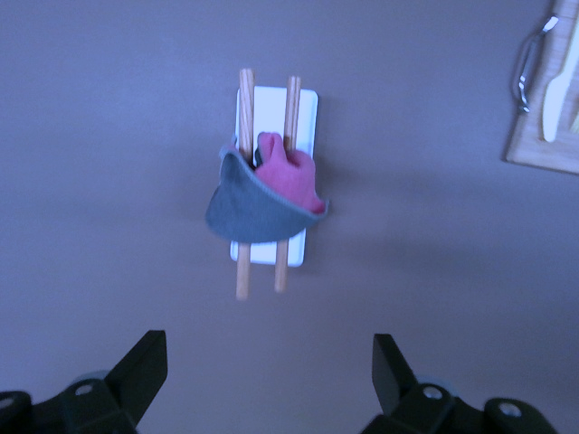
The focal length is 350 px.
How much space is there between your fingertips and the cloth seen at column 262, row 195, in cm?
about 19.0 cm

